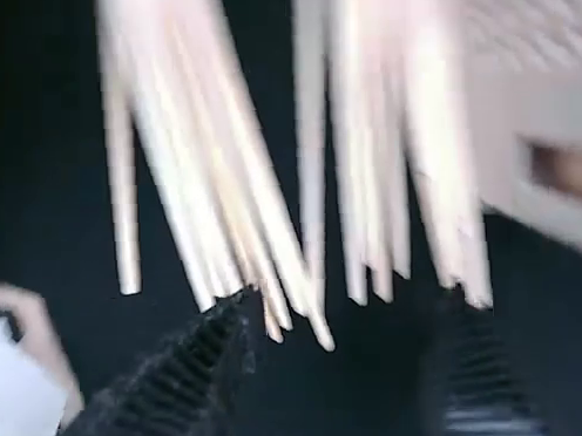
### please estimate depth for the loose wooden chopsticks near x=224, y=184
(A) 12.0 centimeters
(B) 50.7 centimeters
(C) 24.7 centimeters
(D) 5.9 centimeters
C

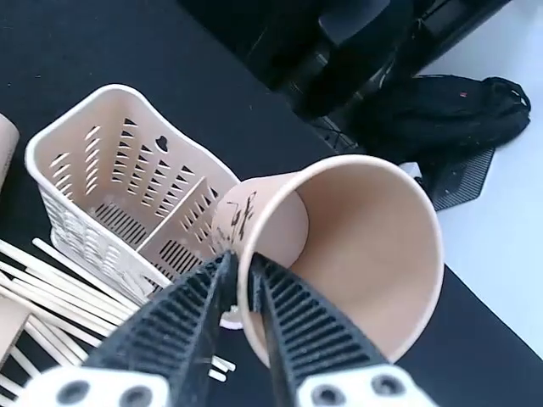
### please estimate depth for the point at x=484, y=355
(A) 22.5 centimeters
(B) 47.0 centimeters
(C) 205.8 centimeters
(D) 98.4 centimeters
B

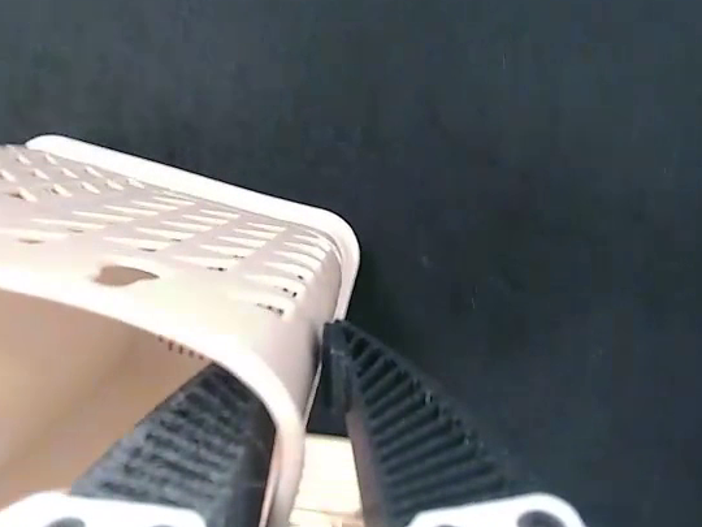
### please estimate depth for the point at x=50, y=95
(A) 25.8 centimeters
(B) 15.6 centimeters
A

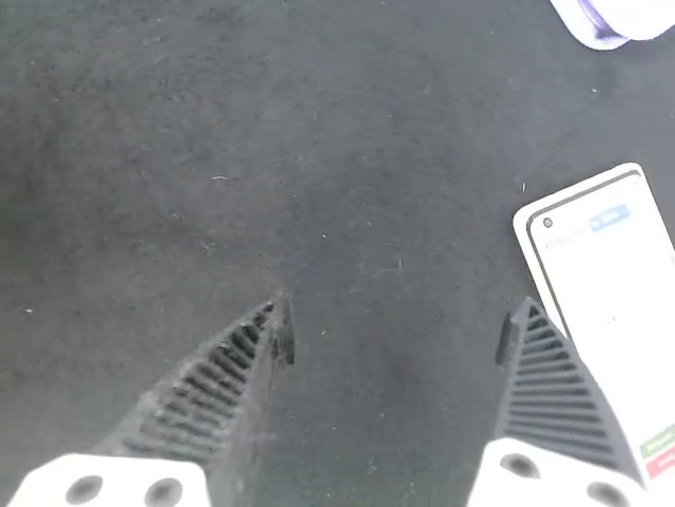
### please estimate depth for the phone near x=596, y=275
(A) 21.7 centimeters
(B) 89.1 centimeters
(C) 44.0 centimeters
A

